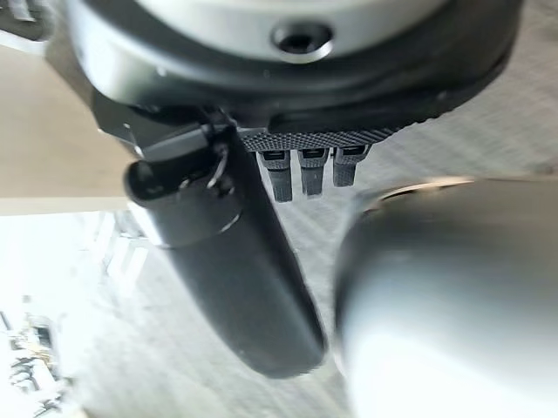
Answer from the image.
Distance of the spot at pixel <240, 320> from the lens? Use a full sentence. The range from the camera to the spot at pixel <240, 320> is 3.6 in.
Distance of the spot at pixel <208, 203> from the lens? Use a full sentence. The range from the camera to the spot at pixel <208, 203> is 2.7 in.
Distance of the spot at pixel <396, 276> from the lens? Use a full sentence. The range from the camera to the spot at pixel <396, 276> is 3.8 in.
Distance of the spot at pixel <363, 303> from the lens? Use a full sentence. The range from the camera to the spot at pixel <363, 303> is 4.1 in.
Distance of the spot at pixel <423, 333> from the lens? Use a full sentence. The range from the camera to the spot at pixel <423, 333> is 3.1 in.
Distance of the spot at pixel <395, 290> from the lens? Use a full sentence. The range from the camera to the spot at pixel <395, 290> is 3.8 in.
